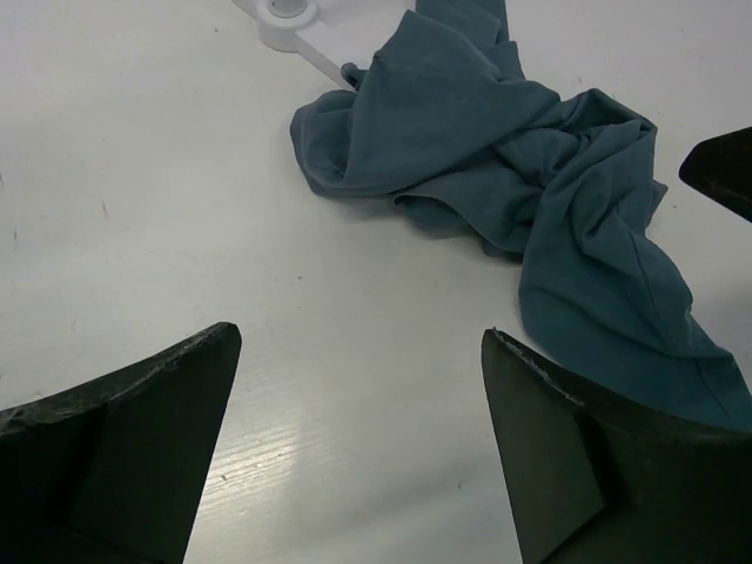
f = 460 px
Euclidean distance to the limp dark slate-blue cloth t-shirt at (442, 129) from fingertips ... 20.1 cm
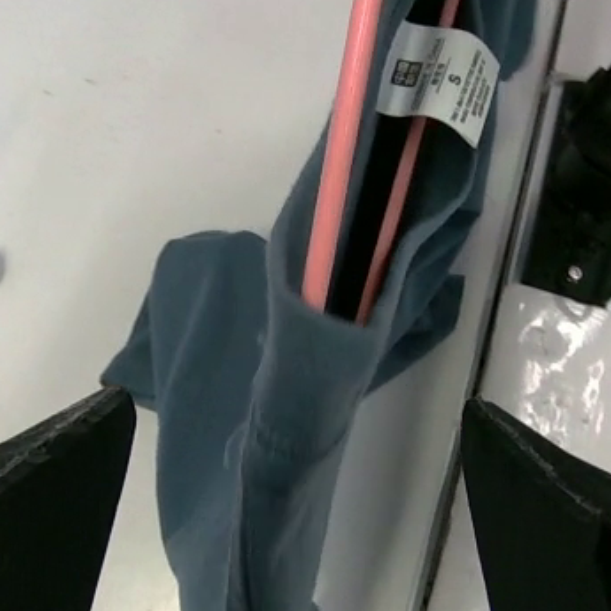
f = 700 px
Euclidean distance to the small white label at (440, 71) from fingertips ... 9.0 cm
